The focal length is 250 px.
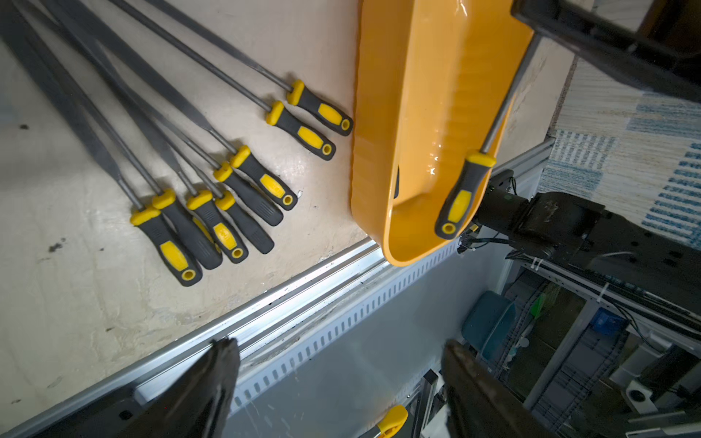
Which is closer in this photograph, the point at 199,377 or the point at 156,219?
the point at 199,377

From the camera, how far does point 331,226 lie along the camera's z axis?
25.5 centimetres

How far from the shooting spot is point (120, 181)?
14.1 centimetres

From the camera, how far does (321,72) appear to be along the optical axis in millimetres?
189

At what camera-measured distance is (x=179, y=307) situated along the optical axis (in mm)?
193

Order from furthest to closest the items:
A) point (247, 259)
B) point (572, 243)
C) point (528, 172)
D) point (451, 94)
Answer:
point (528, 172) → point (572, 243) → point (451, 94) → point (247, 259)

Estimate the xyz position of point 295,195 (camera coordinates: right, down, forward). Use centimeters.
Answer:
(-3.8, -1.4, 20.3)

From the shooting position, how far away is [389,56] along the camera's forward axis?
164 millimetres

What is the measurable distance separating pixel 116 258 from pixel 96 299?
2.9 centimetres

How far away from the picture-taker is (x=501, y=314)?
0.597 m

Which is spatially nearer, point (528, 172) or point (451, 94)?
point (451, 94)

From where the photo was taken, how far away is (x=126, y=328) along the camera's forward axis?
0.176 meters

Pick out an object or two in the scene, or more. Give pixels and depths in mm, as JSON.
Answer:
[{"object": "loose files", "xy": [261, 177], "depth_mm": 180}]

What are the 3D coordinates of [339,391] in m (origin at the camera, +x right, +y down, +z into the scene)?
(-0.002, 0.264, 0.388)

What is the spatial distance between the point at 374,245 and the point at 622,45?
242 mm

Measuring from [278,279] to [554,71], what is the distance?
56.3 centimetres

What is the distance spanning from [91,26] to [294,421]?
0.428 meters

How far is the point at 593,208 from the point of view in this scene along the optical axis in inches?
12.32
